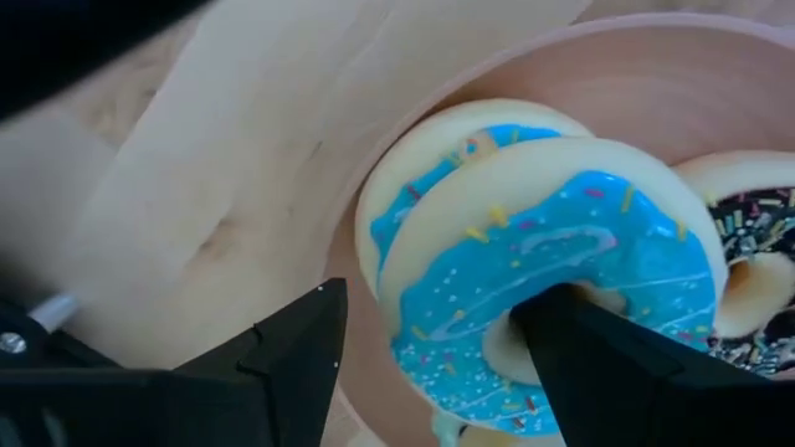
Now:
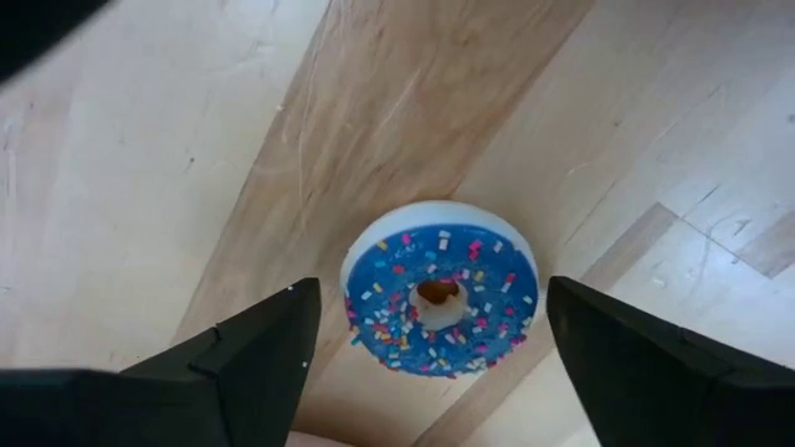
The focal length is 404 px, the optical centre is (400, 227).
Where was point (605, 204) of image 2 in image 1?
out of view
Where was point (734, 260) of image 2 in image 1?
out of view
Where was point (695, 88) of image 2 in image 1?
out of view
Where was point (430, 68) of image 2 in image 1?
out of view
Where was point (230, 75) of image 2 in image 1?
out of view
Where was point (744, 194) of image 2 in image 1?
out of view
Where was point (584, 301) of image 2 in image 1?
on the gripper
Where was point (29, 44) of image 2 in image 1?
out of view
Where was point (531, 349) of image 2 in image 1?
out of view
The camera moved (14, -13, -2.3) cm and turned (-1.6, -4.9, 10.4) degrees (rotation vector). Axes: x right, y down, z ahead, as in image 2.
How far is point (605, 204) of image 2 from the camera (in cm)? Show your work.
In image 1: out of view, so can't triangulate
Depth by eye ≈ 9.8 cm
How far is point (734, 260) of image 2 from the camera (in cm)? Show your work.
In image 1: out of view, so can't triangulate
Depth by eye ≈ 10.4 cm
